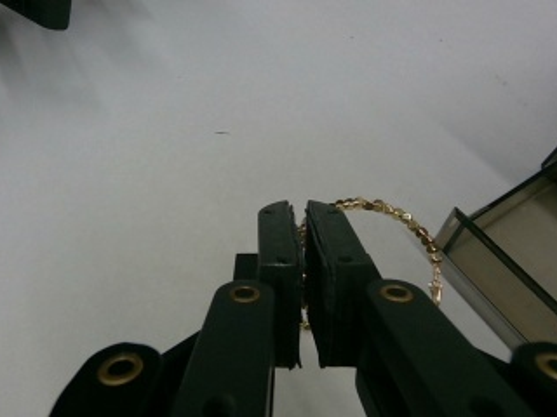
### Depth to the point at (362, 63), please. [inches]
9 in.

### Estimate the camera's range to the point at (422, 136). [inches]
8 in.

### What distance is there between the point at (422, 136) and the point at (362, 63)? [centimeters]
7 cm.

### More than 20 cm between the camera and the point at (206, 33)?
Yes.

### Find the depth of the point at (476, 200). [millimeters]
178 mm.

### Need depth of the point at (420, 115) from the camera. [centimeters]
21 cm.

